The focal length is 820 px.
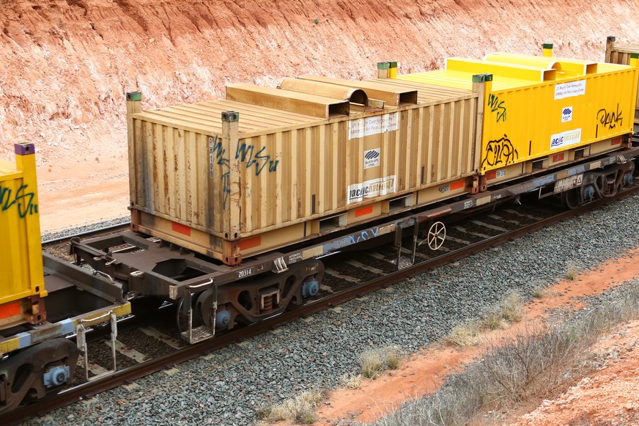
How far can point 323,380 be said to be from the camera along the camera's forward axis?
1014 centimetres

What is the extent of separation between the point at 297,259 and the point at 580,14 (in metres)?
32.8

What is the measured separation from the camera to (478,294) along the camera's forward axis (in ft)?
41.7

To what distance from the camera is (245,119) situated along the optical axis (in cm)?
1098

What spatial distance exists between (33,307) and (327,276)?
538 centimetres

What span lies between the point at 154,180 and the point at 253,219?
1689 millimetres

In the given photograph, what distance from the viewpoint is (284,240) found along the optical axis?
11238mm

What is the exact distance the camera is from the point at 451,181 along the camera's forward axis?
44.3 ft

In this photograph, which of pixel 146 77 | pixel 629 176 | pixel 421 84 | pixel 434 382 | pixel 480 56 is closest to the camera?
pixel 434 382

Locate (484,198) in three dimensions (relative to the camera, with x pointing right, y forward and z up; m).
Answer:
(2.83, 14.00, 0.25)

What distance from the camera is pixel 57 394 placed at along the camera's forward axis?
920cm

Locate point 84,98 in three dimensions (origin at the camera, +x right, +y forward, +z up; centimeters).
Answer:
(-643, 2270, 314)

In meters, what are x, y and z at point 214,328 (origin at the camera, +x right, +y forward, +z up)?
(-1.32, 10.44, -1.46)

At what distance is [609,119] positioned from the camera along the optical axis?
1675 centimetres

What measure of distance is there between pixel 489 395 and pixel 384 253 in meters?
5.98

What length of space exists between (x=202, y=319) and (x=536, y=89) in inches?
300

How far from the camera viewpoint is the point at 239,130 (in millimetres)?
10272

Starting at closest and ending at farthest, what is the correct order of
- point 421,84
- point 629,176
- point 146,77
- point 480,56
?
point 421,84, point 629,176, point 146,77, point 480,56

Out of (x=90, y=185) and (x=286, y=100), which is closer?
(x=286, y=100)

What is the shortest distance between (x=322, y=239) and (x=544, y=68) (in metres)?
6.16

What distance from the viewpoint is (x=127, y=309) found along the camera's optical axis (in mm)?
9529

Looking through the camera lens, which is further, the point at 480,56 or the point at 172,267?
the point at 480,56

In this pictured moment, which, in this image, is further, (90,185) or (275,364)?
(90,185)
